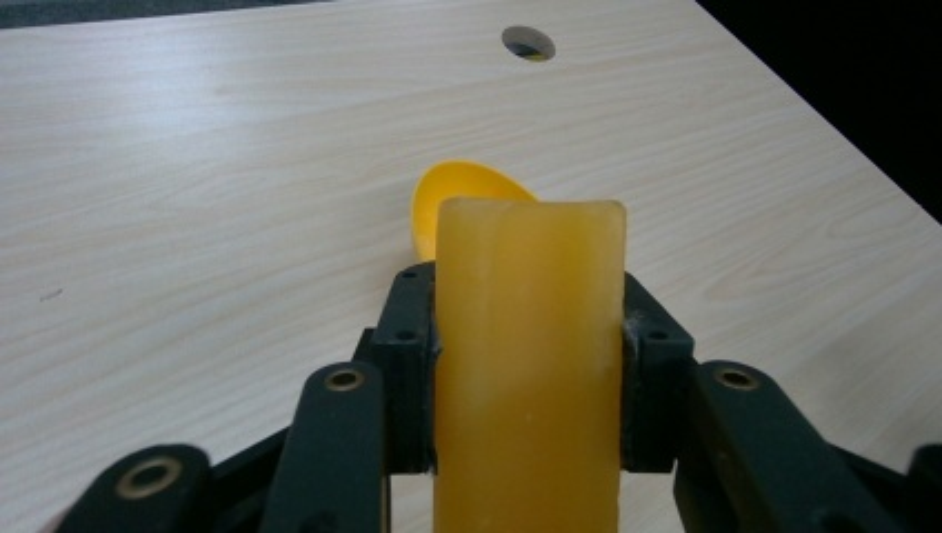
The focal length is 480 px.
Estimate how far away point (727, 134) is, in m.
0.410
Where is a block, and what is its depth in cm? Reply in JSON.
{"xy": [529, 367], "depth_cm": 7.8}
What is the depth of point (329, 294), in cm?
25.5
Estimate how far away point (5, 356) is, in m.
0.207
